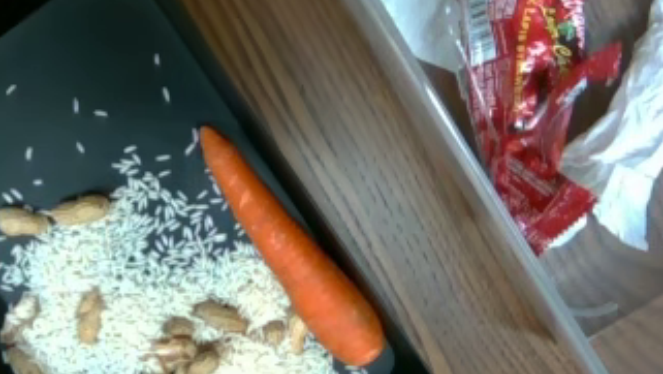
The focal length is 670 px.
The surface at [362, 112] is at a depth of 32.8 cm.
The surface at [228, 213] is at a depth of 32.4 cm.
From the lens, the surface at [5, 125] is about 30.3 cm away.
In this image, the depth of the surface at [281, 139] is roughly 32.4 cm.
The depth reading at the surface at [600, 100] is 32.6 cm.
